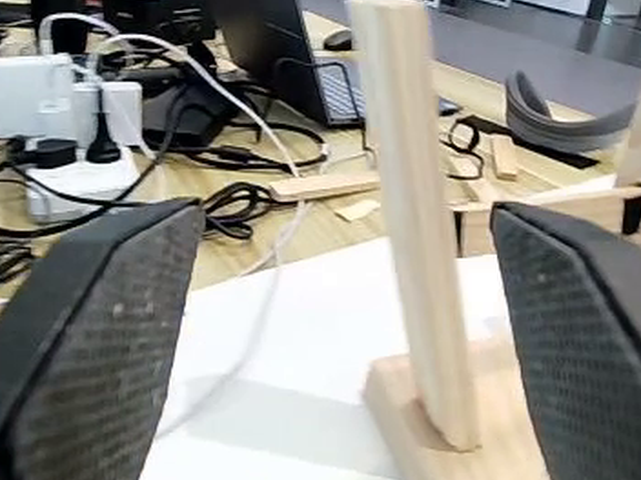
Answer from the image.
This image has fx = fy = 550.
| the surface at (261, 240) to the surface at (394, 190) straight line | 276mm |
| 3D dist the surface at (294, 346) to the surface at (128, 306) | 300mm |
| the surface at (102, 250) depth value | 73mm |
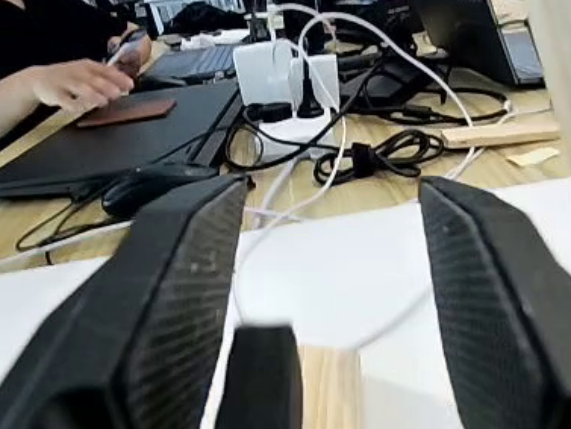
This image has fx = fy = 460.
| the surface at (167, 90) to the surface at (53, 220) straight line | 396mm |
| 3D dist the surface at (253, 153) to the surface at (224, 93) | 236mm |
| the surface at (423, 114) depth value | 544mm |
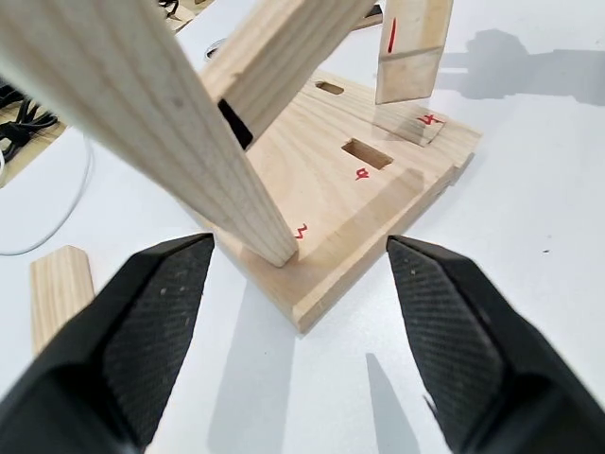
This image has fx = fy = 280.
| the surface at (517, 152) to the seat board at (303, 156) straight line | 150mm |
| 3D dist the surface at (536, 143) to the surface at (374, 216) | 136mm |
| the seat board at (303, 156) depth value | 207mm |
